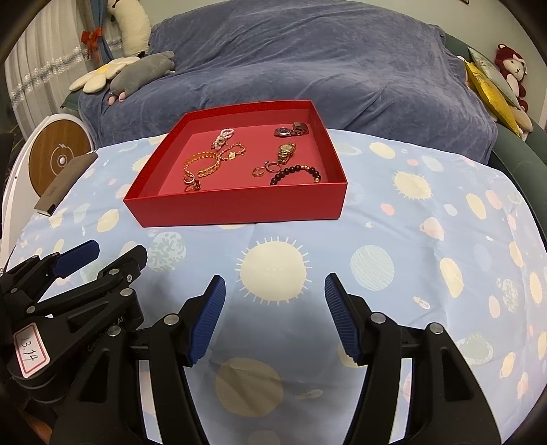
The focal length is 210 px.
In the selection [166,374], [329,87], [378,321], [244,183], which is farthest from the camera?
[329,87]

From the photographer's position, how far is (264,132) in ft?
1.146

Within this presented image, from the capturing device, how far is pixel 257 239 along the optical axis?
21.3 cm

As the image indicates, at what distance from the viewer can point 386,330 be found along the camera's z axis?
0.063 metres

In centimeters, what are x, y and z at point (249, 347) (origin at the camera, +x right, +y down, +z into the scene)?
(-1.9, 10.0, 14.6)

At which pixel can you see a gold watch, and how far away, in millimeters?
(285, 150), 284 millimeters

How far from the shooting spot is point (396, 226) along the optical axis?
0.695 feet

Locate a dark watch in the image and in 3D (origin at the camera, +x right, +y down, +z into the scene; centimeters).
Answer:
[288, 132], at (2.5, -15.1, 33.2)

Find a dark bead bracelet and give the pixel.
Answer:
[295, 173]

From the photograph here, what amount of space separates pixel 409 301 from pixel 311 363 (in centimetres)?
10.6

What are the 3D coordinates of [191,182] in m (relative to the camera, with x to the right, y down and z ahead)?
(-0.113, -0.055, 0.272)

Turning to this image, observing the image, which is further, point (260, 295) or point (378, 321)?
point (260, 295)

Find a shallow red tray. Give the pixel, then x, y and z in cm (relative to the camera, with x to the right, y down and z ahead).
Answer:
(239, 208), at (-3.4, -1.3, 20.5)

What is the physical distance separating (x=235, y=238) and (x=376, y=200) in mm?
173

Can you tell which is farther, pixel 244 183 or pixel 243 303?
pixel 244 183

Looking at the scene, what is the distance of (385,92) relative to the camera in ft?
1.986

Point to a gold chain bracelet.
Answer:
(202, 164)

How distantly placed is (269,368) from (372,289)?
0.112m

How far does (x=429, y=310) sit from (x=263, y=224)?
19.4cm

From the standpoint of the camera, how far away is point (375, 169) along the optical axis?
276mm

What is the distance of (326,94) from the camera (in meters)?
0.641

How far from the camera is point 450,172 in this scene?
0.272 meters
